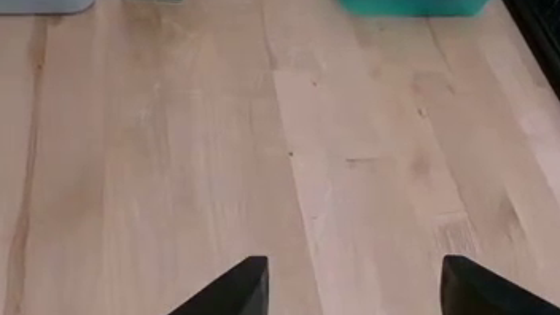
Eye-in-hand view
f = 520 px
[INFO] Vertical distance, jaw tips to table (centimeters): 23
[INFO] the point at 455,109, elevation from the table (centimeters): 0
